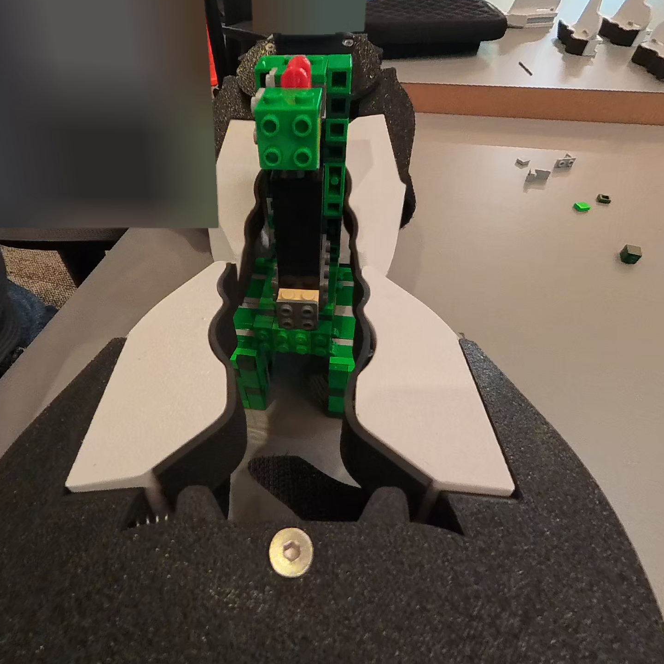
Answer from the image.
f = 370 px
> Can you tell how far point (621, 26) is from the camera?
45.2 cm.
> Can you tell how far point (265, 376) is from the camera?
18.8 cm.
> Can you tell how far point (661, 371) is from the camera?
22.2 cm.
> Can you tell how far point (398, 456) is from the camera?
7.0 cm.
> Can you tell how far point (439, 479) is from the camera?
6.7 cm.
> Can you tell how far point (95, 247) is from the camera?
36.1 cm.
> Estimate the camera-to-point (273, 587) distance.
4.9 cm.
